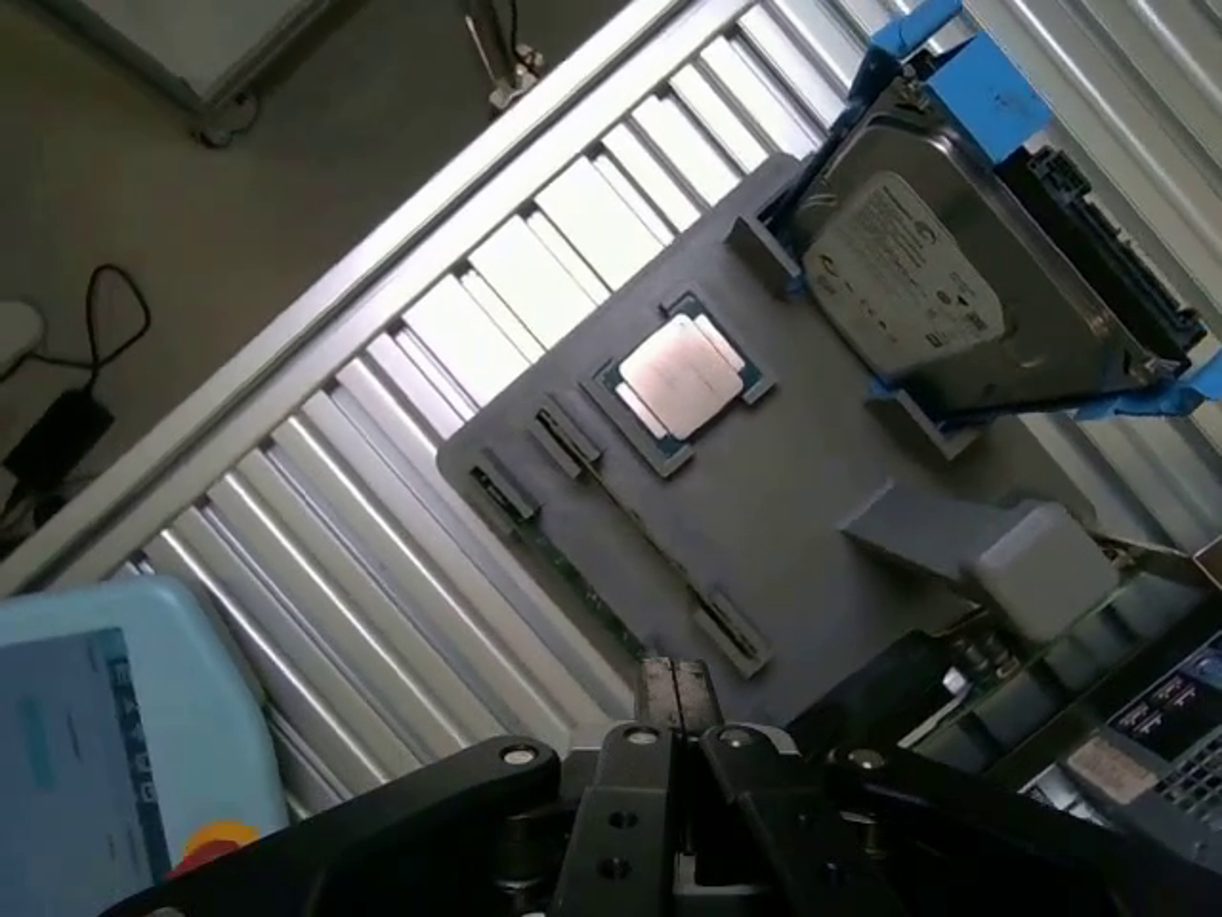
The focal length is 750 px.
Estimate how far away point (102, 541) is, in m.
0.35
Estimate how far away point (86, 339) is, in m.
1.20
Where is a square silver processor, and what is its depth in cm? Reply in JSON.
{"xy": [680, 377], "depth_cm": 31.5}
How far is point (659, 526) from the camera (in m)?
0.33
